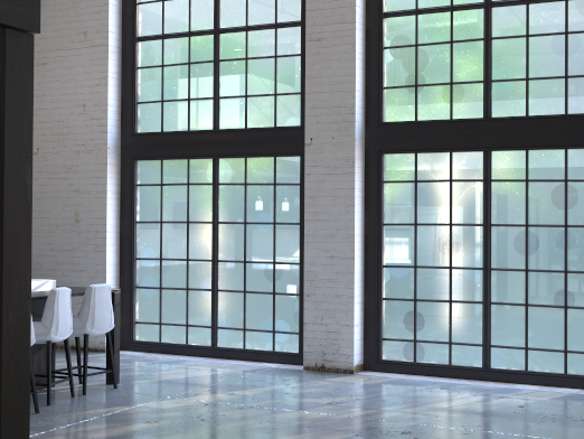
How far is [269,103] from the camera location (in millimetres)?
10682

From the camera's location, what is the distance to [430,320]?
9.90 metres

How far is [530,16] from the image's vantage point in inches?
374

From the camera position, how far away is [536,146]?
9.41 meters

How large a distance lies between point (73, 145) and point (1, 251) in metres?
8.09

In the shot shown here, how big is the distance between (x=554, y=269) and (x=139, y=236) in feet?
15.3

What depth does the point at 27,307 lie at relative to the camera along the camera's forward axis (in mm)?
3648

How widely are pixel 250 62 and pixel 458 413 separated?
4.67 meters

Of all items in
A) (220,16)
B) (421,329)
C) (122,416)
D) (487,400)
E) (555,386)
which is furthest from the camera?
(220,16)

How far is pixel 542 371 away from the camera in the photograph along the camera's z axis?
9.43m

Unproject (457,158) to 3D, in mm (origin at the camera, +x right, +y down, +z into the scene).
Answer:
(1607, -597, 9796)

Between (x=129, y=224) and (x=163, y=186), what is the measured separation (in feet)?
2.03

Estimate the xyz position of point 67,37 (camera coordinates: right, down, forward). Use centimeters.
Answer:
(-263, -213, 1146)

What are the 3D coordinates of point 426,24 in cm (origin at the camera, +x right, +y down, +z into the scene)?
(134, -194, 993)

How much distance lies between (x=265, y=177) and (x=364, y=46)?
5.75 feet

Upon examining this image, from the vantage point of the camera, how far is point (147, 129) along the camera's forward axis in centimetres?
1135

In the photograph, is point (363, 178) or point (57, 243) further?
point (57, 243)

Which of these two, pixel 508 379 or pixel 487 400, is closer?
pixel 487 400

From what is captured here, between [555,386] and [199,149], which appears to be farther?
[199,149]

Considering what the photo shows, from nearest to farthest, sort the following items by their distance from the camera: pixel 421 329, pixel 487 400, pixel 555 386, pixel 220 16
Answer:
pixel 487 400 < pixel 555 386 < pixel 421 329 < pixel 220 16

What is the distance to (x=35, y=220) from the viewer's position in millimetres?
11653

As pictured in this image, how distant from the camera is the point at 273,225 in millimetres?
10646

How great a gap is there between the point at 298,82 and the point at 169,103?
162 centimetres
